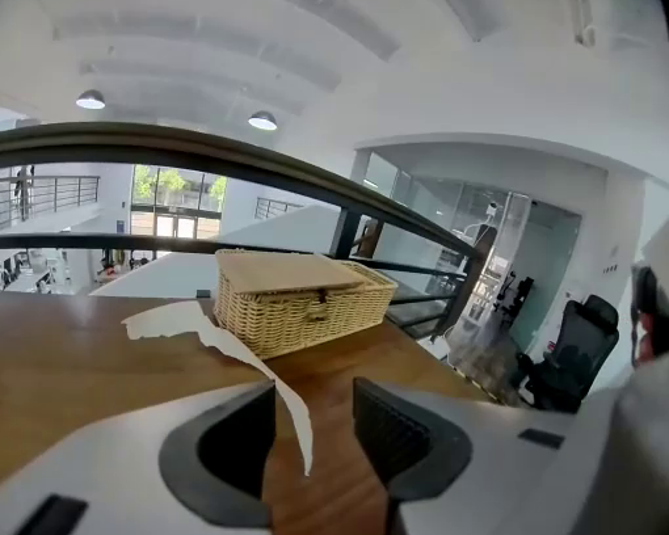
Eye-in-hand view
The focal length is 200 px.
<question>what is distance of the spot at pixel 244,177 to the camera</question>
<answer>38.8 cm</answer>
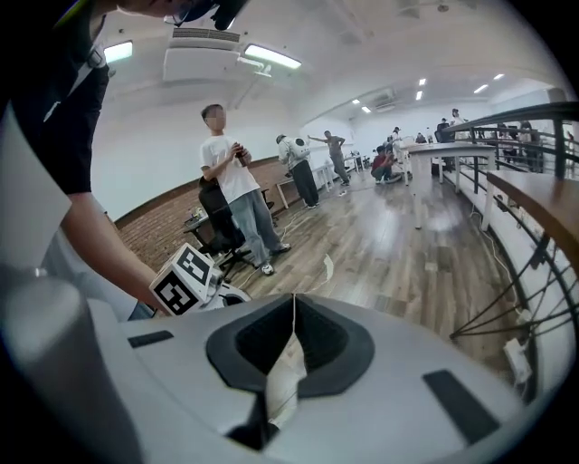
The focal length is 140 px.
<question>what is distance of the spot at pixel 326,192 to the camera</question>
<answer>382.3 cm</answer>
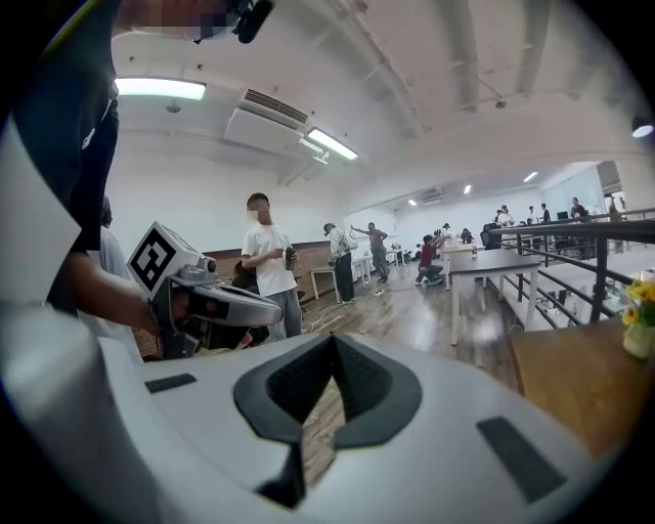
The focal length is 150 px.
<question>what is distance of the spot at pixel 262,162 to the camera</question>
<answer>268.4 cm</answer>
